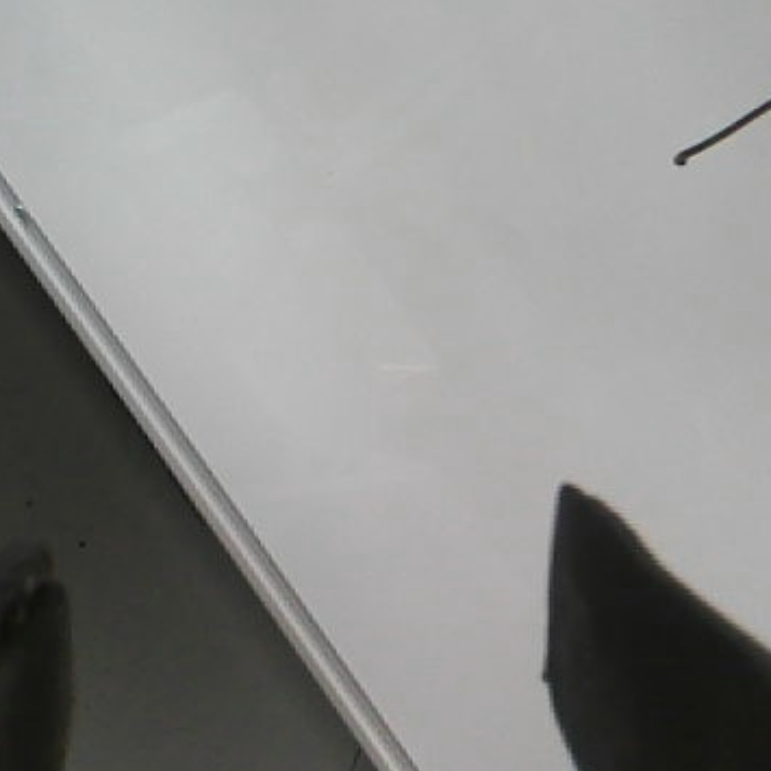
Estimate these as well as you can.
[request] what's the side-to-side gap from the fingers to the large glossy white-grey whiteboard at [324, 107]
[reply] 0.6 centimeters to the right
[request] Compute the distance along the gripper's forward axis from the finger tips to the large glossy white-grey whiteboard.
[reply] roughly 29.9 centimeters
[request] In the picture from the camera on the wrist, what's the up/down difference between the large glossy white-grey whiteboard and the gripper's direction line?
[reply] 0.6 centimeters up
